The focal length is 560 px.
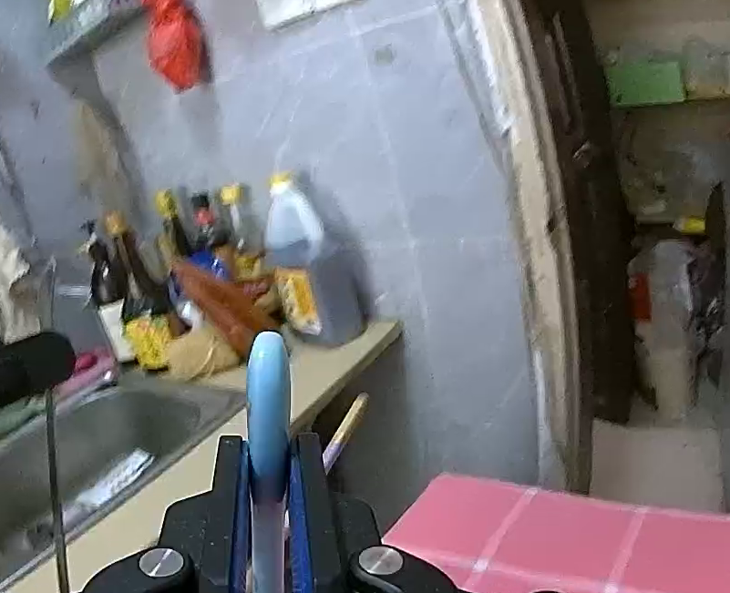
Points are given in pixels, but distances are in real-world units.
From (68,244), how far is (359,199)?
555 millimetres

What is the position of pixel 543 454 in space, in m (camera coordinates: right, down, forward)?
(0.285, 0.240, 0.820)

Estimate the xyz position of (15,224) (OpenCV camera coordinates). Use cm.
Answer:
(-60.3, -13.2, 83.6)

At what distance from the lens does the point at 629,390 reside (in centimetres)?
157.3

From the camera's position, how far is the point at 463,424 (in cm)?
86.3

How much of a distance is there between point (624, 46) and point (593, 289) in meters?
0.861

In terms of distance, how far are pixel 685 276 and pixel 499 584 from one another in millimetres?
1341

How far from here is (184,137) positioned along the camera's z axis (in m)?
0.917

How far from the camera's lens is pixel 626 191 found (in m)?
1.805

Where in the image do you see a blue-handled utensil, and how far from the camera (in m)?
[268, 416], 0.107 m

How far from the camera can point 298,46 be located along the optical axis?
72.8 cm

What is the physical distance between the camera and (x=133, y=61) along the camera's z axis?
0.899 m

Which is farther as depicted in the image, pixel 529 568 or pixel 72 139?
pixel 72 139

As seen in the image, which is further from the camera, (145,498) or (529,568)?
(145,498)

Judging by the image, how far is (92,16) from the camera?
740 mm

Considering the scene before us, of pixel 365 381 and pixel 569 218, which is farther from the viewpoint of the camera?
pixel 365 381

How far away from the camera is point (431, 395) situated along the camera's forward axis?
34.36 inches

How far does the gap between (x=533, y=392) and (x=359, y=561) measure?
0.746 metres
